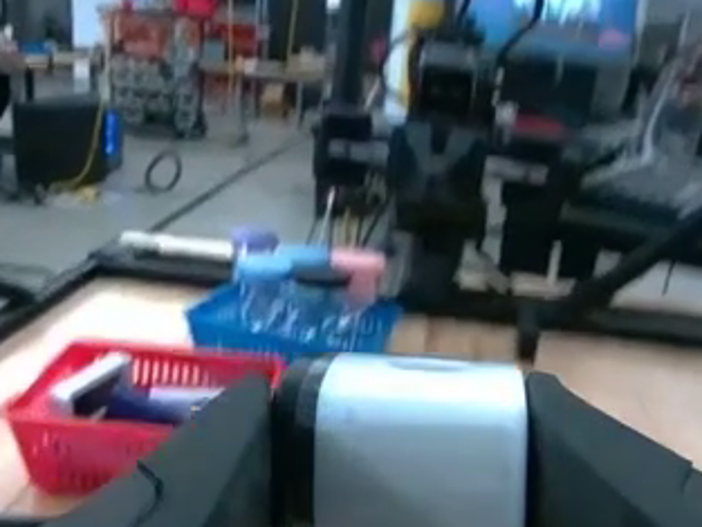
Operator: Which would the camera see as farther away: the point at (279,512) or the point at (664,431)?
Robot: the point at (664,431)
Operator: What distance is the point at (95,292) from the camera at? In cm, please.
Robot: about 70.6 cm
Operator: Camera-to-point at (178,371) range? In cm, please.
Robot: about 48.9 cm
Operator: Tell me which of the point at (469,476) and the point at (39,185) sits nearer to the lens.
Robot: the point at (469,476)
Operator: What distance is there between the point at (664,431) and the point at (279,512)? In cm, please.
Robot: about 51.6 cm
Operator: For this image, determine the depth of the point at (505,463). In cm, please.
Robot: about 8.9 cm
